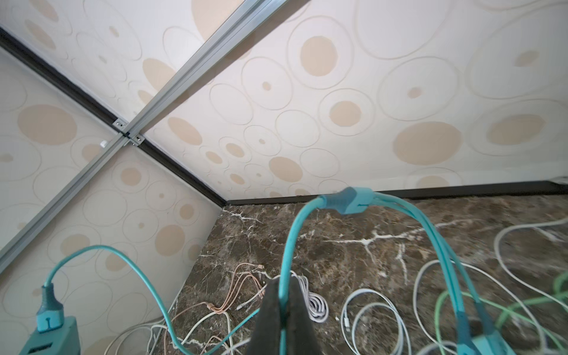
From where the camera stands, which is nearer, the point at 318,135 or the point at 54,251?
the point at 318,135

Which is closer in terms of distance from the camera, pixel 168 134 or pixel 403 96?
pixel 403 96

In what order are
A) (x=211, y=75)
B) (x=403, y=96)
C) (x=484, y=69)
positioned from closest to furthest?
1. (x=484, y=69)
2. (x=403, y=96)
3. (x=211, y=75)

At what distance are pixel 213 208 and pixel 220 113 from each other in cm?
52.2

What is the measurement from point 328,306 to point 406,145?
333 millimetres

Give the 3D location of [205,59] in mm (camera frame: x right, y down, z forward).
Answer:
(-131, -183, 333)

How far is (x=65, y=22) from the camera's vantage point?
1.353ft

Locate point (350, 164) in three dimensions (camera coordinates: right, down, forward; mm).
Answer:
(159, -24, 476)

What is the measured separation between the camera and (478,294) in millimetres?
290

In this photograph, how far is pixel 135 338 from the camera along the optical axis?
634 millimetres

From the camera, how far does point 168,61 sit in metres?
0.403

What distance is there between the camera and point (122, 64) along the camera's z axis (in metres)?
0.454

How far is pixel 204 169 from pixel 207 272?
13.30 inches

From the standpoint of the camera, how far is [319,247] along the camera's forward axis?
0.483 meters

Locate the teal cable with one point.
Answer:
(288, 240)

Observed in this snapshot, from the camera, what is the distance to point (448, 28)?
23.7 centimetres

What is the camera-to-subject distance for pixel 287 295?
0.263 ft

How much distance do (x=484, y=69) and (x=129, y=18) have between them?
22.22 inches
